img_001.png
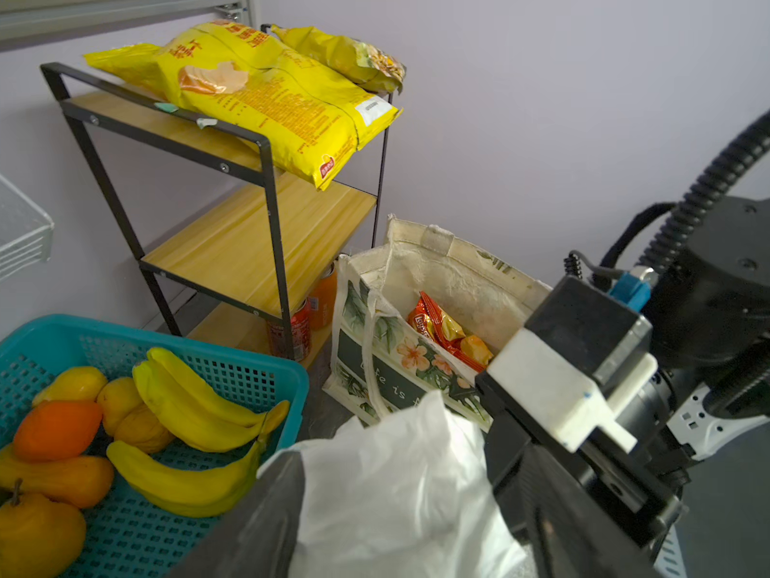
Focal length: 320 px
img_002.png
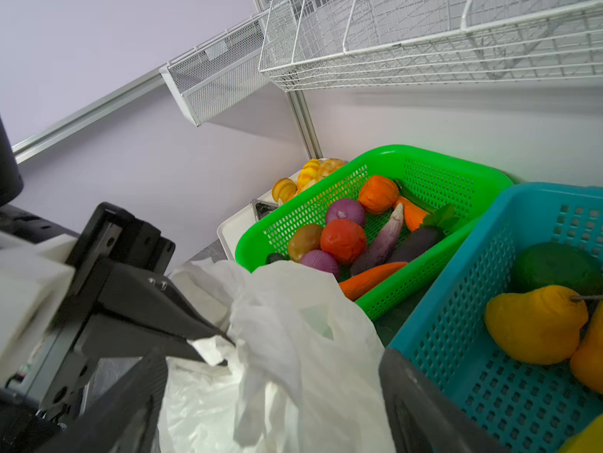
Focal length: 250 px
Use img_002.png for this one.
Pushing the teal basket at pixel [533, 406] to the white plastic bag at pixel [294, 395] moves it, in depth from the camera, closer
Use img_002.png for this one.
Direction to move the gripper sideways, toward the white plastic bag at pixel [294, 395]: right.
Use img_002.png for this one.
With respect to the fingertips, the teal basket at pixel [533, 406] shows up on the right side of the frame.
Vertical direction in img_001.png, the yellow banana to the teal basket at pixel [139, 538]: down.
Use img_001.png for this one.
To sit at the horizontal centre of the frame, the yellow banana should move right.
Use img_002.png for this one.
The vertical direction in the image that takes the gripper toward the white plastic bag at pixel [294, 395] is down.
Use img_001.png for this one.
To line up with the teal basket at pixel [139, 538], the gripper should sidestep left.
